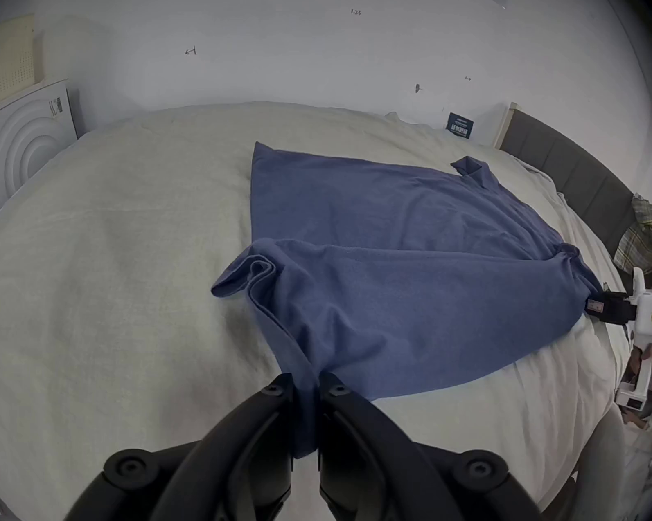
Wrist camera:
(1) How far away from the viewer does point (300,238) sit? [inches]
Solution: About 8.4 inches from the camera.
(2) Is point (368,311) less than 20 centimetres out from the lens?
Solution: yep
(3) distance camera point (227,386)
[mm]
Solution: 121 millimetres or so.
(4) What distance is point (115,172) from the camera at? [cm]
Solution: It's roughly 26.6 centimetres from the lens.
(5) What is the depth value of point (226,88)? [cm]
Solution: Its depth is about 73.1 centimetres.
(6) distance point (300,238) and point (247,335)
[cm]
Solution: approx 10.2 centimetres
